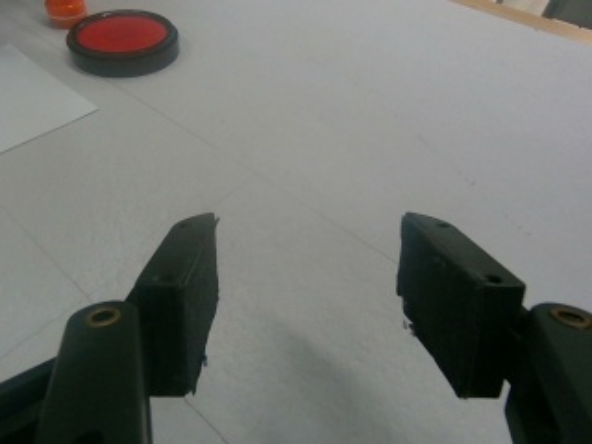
Farther one, the surface at (528, 298) or the surface at (208, 89)? Use a full sentence.
In this photo, of the surface at (528, 298) and the surface at (208, 89), the more distant one is the surface at (208, 89).
Farther one, the surface at (224, 291) or the surface at (361, 171)? Use a full sentence.
In this photo, of the surface at (224, 291) and the surface at (361, 171), the more distant one is the surface at (361, 171).
Farther one, the surface at (428, 226) or the surface at (239, 256)? Use a full sentence.
In this photo, of the surface at (428, 226) and the surface at (239, 256), the more distant one is the surface at (239, 256).
Determine the distance from the surface at (13, 167) to the surface at (428, 226). (in inches) Use a full sentence.
The 3D distance between the surface at (13, 167) and the surface at (428, 226) comes to 7.3 inches.
How far into the scene is the surface at (13, 167), counting from the camera? (in inches) Use a full sentence.
The distance between the camera and the surface at (13, 167) comes out to 7.1 inches.
Tell me the distance between the surface at (208, 89) and the surface at (528, 298). (in inches) Use a full sentence.
The segment joining the surface at (208, 89) and the surface at (528, 298) has a length of 7.7 inches.
